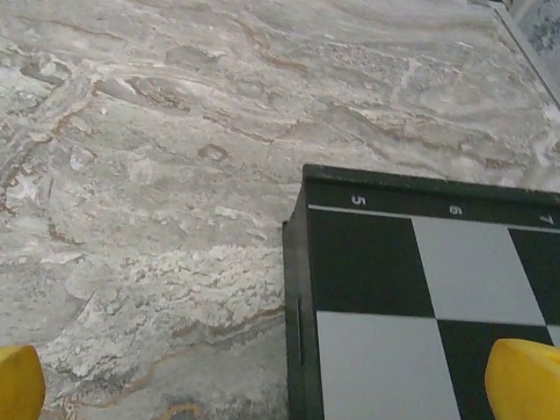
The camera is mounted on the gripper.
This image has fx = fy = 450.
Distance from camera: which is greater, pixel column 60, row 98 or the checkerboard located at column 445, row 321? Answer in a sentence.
Pixel column 60, row 98 is the more distant one.

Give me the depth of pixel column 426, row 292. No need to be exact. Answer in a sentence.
Pixel column 426, row 292 sits about 15cm away.

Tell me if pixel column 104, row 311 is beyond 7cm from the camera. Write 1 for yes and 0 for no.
1

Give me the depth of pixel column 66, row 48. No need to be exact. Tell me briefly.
25cm, roughly.

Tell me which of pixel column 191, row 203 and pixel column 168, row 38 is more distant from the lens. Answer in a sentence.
I'd go with pixel column 168, row 38.

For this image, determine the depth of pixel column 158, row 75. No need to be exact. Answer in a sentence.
That's 25cm.

